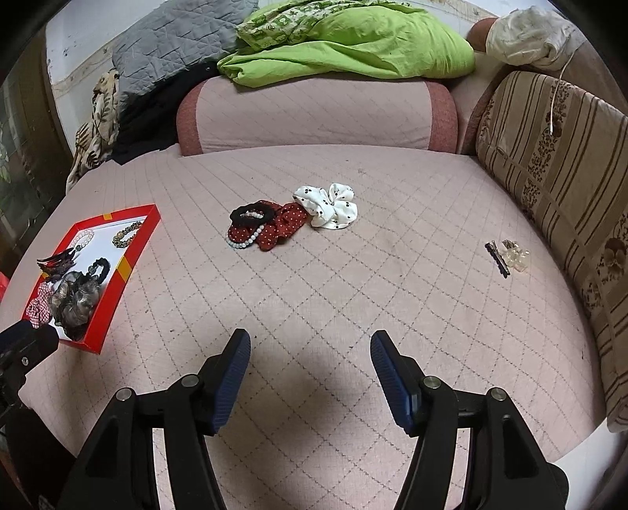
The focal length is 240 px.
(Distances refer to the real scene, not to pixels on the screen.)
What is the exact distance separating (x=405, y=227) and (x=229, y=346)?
290mm

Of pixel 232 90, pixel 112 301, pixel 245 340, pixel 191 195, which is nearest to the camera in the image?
pixel 245 340

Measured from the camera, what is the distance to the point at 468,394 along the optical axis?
0.221 feet

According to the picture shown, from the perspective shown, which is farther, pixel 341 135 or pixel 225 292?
pixel 341 135

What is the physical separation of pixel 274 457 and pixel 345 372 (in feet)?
0.320

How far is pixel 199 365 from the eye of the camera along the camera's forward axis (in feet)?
0.653

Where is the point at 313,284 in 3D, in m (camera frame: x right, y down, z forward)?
(0.004, 0.016, 0.261)

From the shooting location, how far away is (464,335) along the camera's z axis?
20.3 cm

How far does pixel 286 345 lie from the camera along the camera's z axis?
0.216 m

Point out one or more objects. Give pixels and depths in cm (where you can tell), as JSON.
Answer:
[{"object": "white dotted scrunchie", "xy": [329, 206], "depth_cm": 29.2}, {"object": "green blanket", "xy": [353, 42]}, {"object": "striped cushion", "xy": [557, 165]}, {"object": "red dotted scrunchie", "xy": [283, 227], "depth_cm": 28.1}, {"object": "pink bolster", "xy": [314, 114], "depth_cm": 49.5}]

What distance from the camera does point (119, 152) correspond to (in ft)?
1.854

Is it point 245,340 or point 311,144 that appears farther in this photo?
point 311,144

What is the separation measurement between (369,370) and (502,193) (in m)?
0.503

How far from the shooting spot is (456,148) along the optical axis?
0.531 metres

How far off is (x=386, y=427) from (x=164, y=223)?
0.412 meters

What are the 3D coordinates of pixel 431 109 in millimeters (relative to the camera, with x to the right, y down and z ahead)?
(315, -416, 459)

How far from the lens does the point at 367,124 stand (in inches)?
19.75

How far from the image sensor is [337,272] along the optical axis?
0.271 meters
